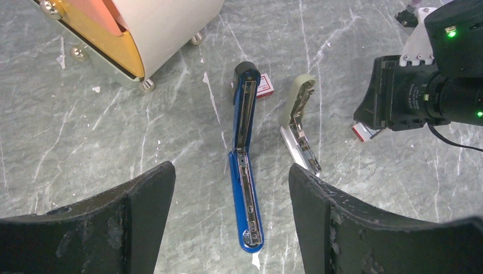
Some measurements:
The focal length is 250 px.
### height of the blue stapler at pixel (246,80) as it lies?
Around 15.1 cm

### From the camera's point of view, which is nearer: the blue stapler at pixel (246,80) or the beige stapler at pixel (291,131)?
The blue stapler

